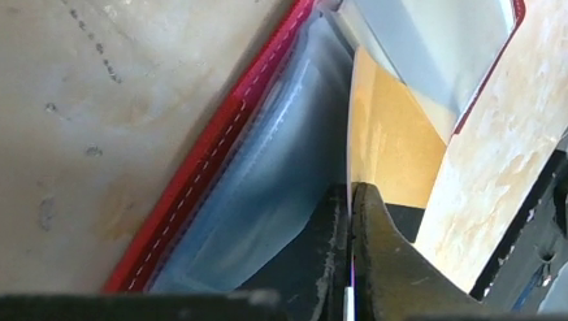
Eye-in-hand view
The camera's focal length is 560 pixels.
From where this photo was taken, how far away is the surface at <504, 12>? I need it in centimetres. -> 19.6 centimetres
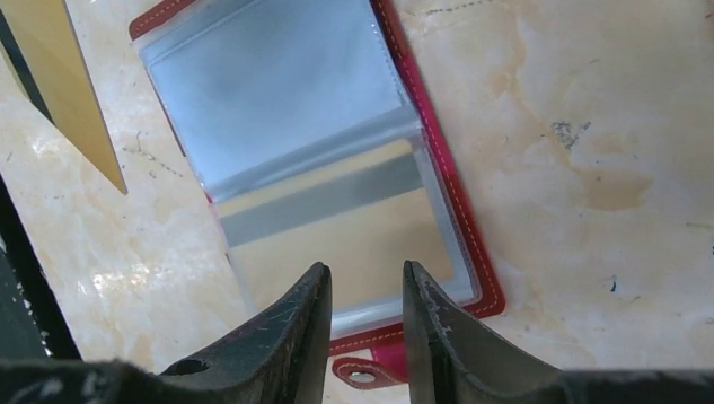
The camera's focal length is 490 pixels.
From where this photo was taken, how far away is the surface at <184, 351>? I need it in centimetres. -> 24.8 centimetres
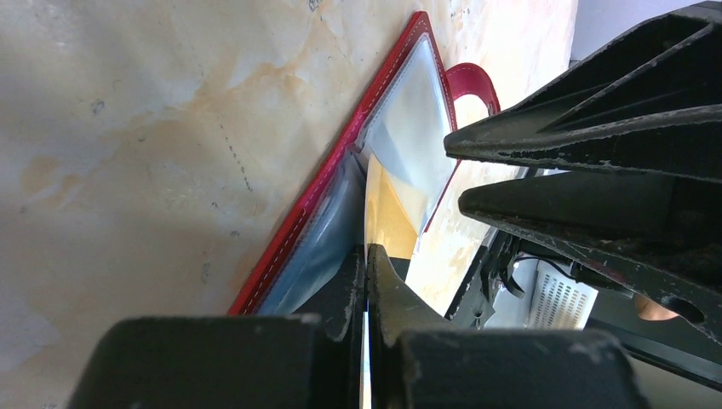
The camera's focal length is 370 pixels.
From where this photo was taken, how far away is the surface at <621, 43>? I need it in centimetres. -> 12.1 centimetres
